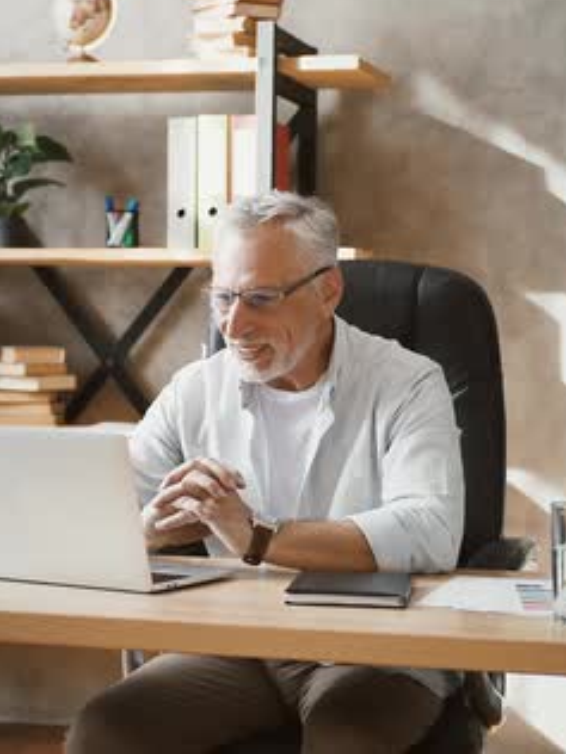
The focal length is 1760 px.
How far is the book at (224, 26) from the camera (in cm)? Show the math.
Opposite edges: (193, 28), (255, 24)
Real size ≈ 13.4 cm
Size in pixels = √((255 − 193)² + (28 − 24)²) = 62 px
Distance = focal length × real size / size in pixels = 1760 × 13.4 / 62 = 380.4 cm
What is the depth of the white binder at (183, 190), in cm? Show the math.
Opposite edges: (181, 116), (181, 248)
Real size ≈ 29.4 cm
Size in pixels = 248 − 116 = 132 px
Distance = focal length × real size / size in pixels = 1760 × 29.4 / 132 = 392.0 cm
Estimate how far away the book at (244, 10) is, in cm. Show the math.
Opposite edges: (198, 10), (280, 13)
Real size ≈ 17.8 cm
Size in pixels = √((280 − 198)² + (13 − 10)²) = 82 px
Distance = focal length × real size / size in pixels = 1760 × 17.8 / 82 = 382.0 cm
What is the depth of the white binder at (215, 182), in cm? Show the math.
Opposite edges: (213, 114), (212, 245)
Real size ≈ 29.1 cm
Size in pixels = √((213 − 212)² + (245 − 114)²) = 131 px
Distance = focal length × real size / size in pixels = 1760 × 29.1 / 131 = 391.0 cm
